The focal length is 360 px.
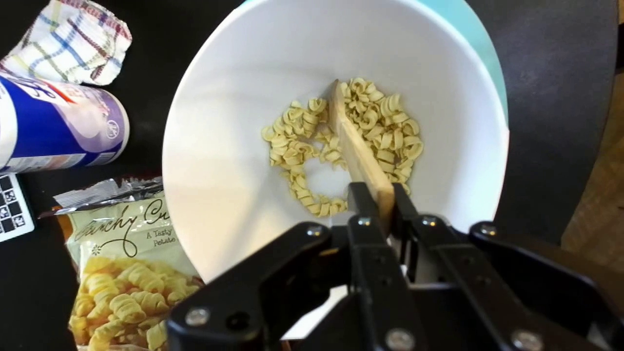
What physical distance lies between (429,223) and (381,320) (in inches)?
2.38

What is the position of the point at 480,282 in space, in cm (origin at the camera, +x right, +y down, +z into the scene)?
(4.1, 2.6, 8.9)

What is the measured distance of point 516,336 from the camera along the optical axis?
70 mm

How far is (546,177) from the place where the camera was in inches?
15.97

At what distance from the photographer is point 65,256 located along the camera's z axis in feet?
1.772

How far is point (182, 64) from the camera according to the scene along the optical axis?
0.476 metres

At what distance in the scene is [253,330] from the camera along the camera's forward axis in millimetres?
86

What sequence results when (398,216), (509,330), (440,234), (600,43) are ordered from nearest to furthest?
(509,330)
(440,234)
(398,216)
(600,43)

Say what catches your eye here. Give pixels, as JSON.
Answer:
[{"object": "white mixing bowl", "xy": [220, 121]}, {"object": "wooden spoon", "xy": [360, 150]}]

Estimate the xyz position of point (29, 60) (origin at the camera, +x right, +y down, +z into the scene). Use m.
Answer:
(-0.386, -0.157, 0.485)

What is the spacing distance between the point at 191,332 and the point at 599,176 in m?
1.323

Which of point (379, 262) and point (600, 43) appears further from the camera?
point (600, 43)

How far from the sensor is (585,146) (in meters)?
0.395

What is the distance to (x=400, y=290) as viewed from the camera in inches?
3.38

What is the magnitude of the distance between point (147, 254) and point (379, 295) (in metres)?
0.435

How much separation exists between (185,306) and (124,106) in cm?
48.9

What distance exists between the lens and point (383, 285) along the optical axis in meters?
0.088

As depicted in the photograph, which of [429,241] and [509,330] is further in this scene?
[429,241]
